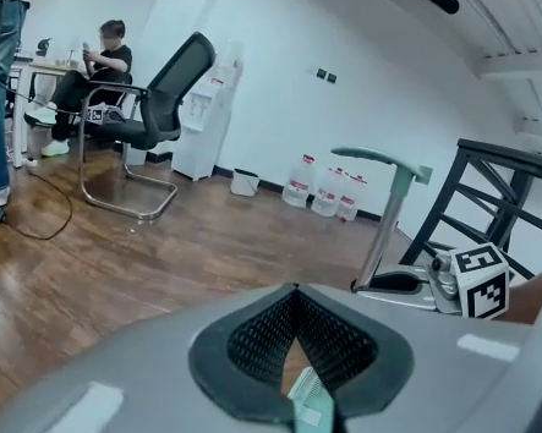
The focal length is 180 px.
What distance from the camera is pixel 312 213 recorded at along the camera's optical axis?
1.794 meters

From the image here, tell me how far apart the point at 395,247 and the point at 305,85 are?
194.0 centimetres

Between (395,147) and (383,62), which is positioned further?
(395,147)

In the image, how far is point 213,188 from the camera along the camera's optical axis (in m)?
1.550

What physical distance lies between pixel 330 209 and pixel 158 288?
63.61 inches

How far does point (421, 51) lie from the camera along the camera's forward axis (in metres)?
1.181

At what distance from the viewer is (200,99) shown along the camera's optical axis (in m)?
1.285

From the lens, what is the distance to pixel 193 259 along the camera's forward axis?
80.2 centimetres

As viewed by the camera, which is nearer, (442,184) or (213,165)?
(213,165)

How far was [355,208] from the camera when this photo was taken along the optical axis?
1893 mm

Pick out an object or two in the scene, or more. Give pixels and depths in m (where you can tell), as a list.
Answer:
- small mint scrap (311, 420)
- pole (390, 224)
- office chair (157, 104): 0.737 m

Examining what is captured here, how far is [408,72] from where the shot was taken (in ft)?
4.366

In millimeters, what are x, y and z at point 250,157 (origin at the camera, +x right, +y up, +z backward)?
(-219, 601, -1817)

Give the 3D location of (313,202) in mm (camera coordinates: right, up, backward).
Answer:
(447, 145, -1887)

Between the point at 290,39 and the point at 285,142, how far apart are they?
1.025m

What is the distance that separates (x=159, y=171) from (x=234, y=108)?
90.1 centimetres

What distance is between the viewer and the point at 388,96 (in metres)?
1.484

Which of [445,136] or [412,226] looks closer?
[445,136]
